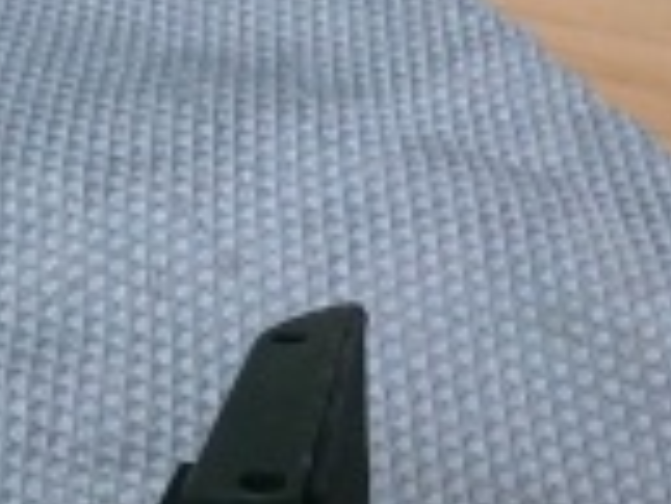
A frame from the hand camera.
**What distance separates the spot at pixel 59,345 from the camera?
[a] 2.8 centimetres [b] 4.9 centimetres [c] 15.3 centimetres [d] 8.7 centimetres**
[c] 15.3 centimetres

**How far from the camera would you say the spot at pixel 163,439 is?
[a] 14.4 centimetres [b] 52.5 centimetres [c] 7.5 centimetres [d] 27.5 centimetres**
[a] 14.4 centimetres

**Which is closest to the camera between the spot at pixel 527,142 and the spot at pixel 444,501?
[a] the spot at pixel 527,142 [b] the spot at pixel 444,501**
[b] the spot at pixel 444,501

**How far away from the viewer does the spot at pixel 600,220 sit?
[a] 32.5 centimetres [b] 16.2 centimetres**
[b] 16.2 centimetres

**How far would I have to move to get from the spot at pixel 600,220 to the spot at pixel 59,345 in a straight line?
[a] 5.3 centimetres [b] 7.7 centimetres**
[b] 7.7 centimetres

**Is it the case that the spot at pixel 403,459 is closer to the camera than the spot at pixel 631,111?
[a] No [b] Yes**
[b] Yes

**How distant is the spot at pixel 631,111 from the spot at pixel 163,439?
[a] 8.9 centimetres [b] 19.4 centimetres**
[a] 8.9 centimetres

